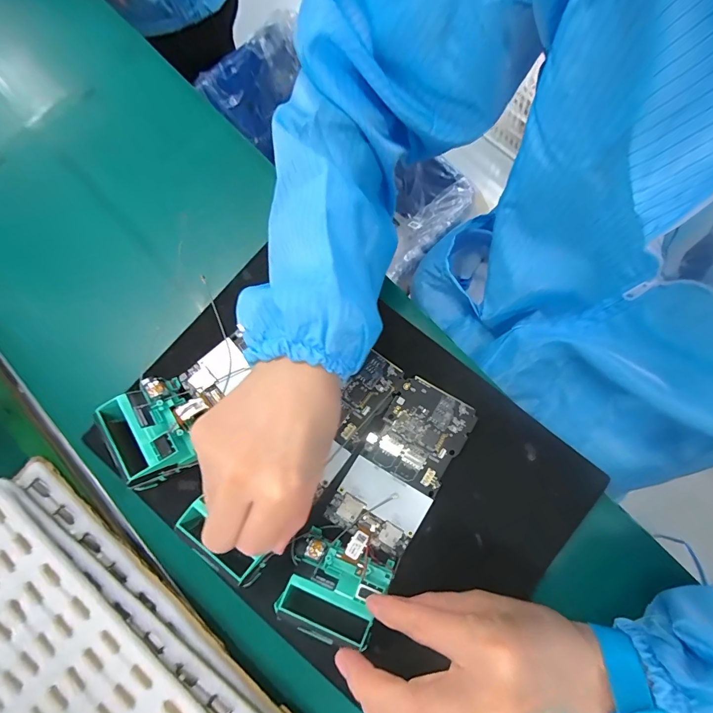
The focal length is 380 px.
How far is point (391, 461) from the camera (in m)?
0.27
